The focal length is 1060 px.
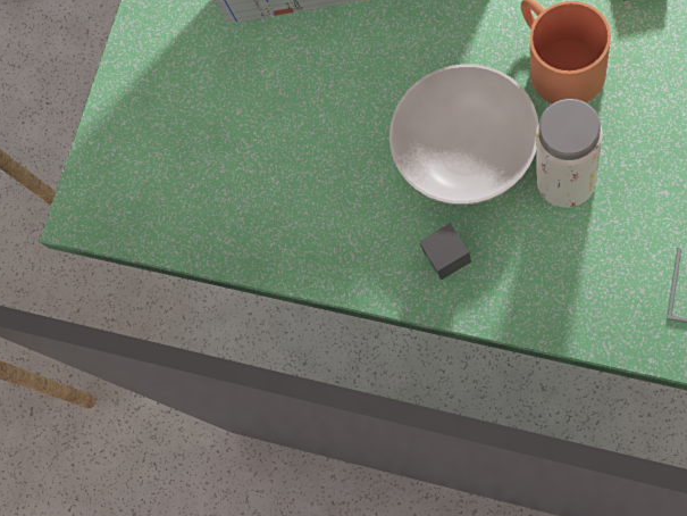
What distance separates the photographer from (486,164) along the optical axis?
1112mm

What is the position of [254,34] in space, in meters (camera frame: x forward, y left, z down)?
(1.209, 0.100, -0.253)

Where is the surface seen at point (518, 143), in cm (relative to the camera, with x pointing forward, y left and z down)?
(110.1, -18.2, -11.9)

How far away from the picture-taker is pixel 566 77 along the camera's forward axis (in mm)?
1051

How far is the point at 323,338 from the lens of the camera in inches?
80.41

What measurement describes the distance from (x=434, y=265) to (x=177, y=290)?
1.147 metres

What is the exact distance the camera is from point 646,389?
6.254 feet

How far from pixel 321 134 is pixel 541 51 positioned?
0.252 meters

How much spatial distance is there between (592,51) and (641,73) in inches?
2.21

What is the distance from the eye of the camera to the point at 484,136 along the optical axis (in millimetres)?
1121

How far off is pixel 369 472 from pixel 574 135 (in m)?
1.133

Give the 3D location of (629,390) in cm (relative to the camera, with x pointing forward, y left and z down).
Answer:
(191.1, -51.9, 24.0)

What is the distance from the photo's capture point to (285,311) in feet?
6.793

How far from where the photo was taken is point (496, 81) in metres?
1.101

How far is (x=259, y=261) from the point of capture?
1.133 meters

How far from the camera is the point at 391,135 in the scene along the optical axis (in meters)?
1.091

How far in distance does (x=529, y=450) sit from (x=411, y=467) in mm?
690
